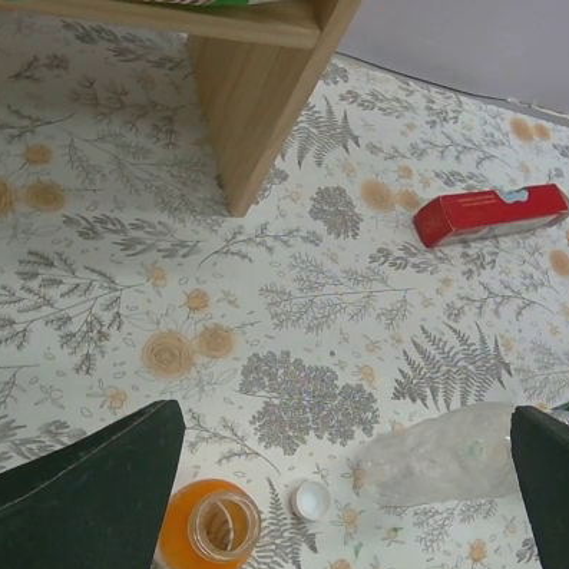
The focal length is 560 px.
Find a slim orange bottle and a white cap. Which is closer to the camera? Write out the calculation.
Slim orange bottle: pixel (212, 522), depth: about 32.4 cm
White cap: pixel (311, 500), depth: about 44.8 cm
Compare the depths: 32.4 < 44.8
Closer: slim orange bottle
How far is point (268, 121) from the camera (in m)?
0.418
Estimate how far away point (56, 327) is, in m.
0.416
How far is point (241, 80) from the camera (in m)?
0.452
